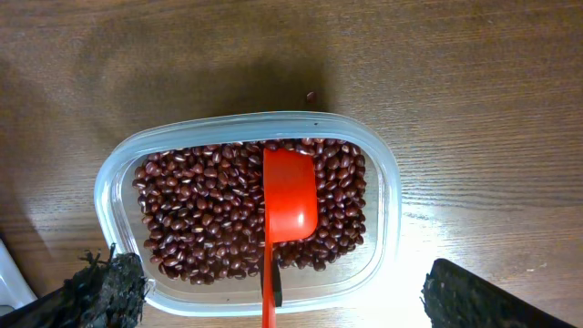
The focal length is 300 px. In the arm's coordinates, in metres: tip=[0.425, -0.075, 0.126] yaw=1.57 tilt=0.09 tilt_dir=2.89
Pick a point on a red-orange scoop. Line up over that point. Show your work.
Red-orange scoop: at (288, 167)
Going straight down, the gripper lands at: (286, 186)
Offset right in the image ≈ 0.001 m
Offset up in the image ≈ 0.008 m
Image right, in the arm's axes = (cos(yaw), sin(yaw)) = (cos(1.57), sin(1.57)) = (0.001, 1.000)
Image up, in the arm's axes = (-sin(yaw), cos(yaw)) = (-1.000, 0.001)
Move = offset right × image right + offset up × image up = 0.001 × (0.001, 1.000) + 0.008 × (-1.000, 0.001) = (-0.008, 0.001) m
Target = tip + move = (0.425, -0.075) + (-0.008, 0.001) = (0.417, -0.074) m
Distance to move = √((-0.008)² + 0.001²) = 0.008 m
Lined up before moving (within 0.02 m)? 0.008 < 0.02, so yes
